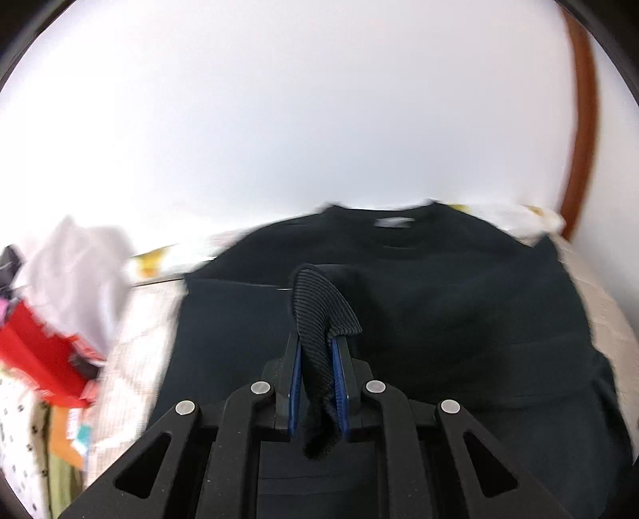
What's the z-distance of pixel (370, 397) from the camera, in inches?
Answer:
Depth: 2.7in.
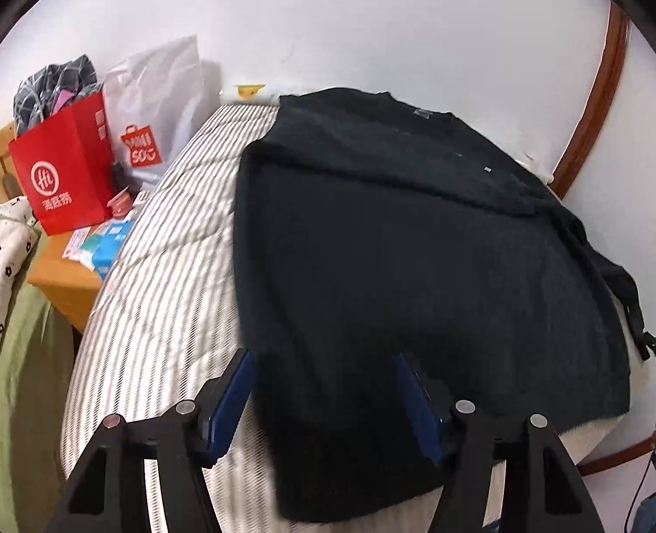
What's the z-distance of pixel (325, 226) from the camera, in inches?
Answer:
Depth: 9.4in.
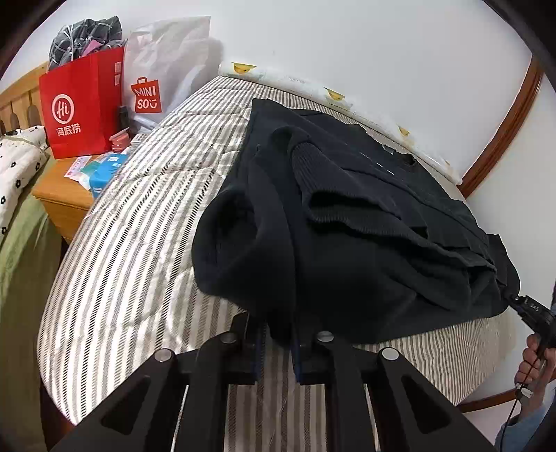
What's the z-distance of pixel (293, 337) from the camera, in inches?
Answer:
Depth: 3.2in.
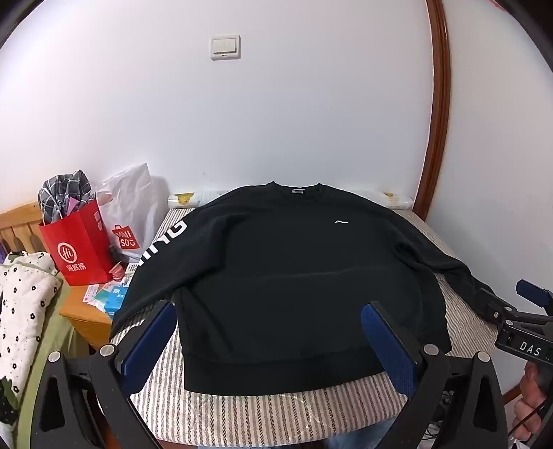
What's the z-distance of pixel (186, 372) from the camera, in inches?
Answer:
Depth: 9.3in.
